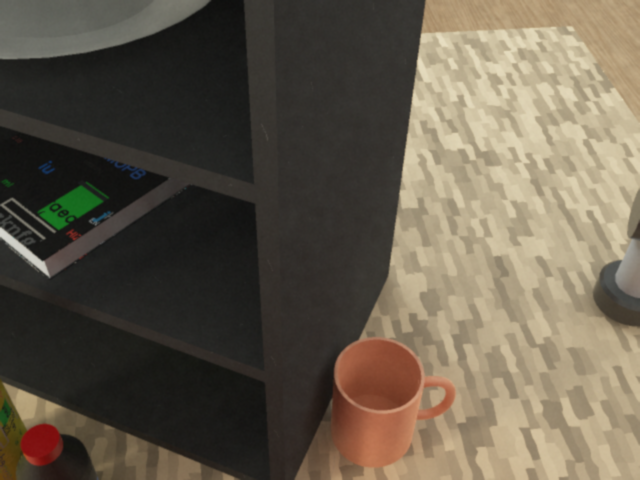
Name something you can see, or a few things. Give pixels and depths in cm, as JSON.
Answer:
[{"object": "mug", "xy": [383, 388], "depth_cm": 76.8}]

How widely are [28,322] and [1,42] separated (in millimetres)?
404

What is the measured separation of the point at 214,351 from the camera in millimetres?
572

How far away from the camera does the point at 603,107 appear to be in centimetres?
115.5

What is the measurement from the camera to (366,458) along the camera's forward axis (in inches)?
28.19

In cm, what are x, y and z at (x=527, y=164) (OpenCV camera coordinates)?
(29.6, -10.8, 105.5)

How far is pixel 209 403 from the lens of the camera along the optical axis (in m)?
0.76

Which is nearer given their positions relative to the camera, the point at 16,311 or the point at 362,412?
the point at 362,412

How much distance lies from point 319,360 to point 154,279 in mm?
163

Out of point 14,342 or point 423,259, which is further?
point 423,259

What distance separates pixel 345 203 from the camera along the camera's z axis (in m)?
0.58

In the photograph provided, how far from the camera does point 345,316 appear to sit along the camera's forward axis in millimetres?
719

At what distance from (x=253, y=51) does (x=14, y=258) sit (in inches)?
14.71

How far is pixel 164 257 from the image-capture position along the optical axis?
63.9cm

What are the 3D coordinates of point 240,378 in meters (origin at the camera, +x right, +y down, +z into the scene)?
(-0.084, 0.146, 0.778)

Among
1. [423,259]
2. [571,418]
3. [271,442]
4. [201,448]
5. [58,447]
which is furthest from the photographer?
[423,259]

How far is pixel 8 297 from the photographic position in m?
0.85

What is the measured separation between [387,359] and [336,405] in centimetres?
7.3
